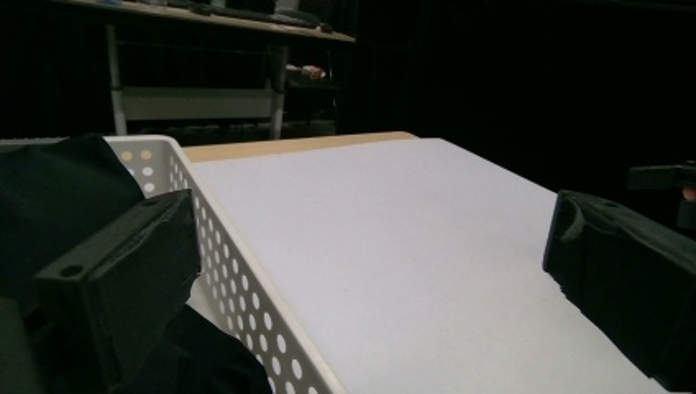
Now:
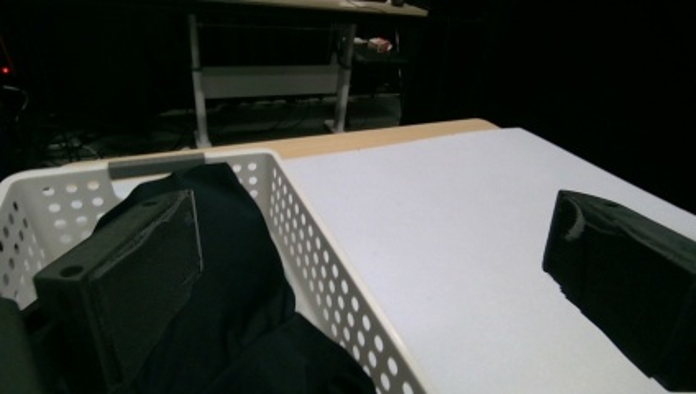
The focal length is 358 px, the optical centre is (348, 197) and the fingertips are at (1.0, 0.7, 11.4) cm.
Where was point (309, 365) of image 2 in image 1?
[188, 357]
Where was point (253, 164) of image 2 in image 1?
[147, 153]
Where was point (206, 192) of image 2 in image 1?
[74, 169]
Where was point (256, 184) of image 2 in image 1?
[152, 176]
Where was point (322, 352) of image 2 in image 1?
[211, 348]
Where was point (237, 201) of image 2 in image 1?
[113, 179]
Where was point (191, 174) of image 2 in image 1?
[54, 149]
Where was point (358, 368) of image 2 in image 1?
[252, 360]
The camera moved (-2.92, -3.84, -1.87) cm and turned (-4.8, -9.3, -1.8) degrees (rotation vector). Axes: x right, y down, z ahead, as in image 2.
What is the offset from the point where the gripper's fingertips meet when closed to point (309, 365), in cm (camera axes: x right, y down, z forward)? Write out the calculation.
In image 1: (188, 357)
Lens distortion: small
Without the rotation = (188, 357) rotated by (4.8, 9.3, 1.8) degrees = (253, 311)
Disparity in x = 253 - 309 = -56 px
Pixels from centre = 253 - 348 = -95 px
Depth = (focal length * move right - pixels from centre * move ahead) / disparity = (358 * (-2.92) - (-95) * (-1.87)) / (-56) = (-1045.36 - 177.65) / (-56) = -1223.01 / (-56) = 21.8 cm
Right of the camera = (x - centre x) * depth / focal length = (309 - 348) * 21.8 / 358 = -2.4 cm
Down from the camera = (y - centre y) * depth / focal length = (365 - 197) * 21.8 / 358 = 10.2 cm
From the fingertips = (right, down, depth) - fingertips = (-2.4, 10.2, 21.8) - (1.0, 0.7, 11.4) = (-3.4, 9.5, 10.4) cm
Is that point where the fingertips would close? no
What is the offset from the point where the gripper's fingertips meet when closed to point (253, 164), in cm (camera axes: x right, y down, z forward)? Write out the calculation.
In image 1: (147, 153)
Lens distortion: small
Without the rotation = (147, 153) rotated by (4.8, 9.3, 1.8) degrees = (217, 121)
Disparity in y = 121 - 164 = -43 px
Pixels from centre = 121 - 197 = -76 px
Depth = (focal length * move down - pixels from centre * move ahead) / disparity = (358 * (-3.84) - (-76) * (-1.87)) / (-43) = (-1374.72 - 142.12) / (-43) = -1516.84 / (-43) = 35.3 cm
Right of the camera = (x - centre x) * depth / focal length = (253 - 348) * 35.3 / 358 = -9.4 cm
Down from the camera = (y - centre y) * depth / focal length = (164 - 197) * 35.3 / 358 = -3.3 cm
From the fingertips = (right, down, depth) - fingertips = (-9.4, -3.3, 35.3) - (1.0, 0.7, 11.4) = (-10.4, -4.0, 23.9) cm
Is that point where the fingertips would close? no
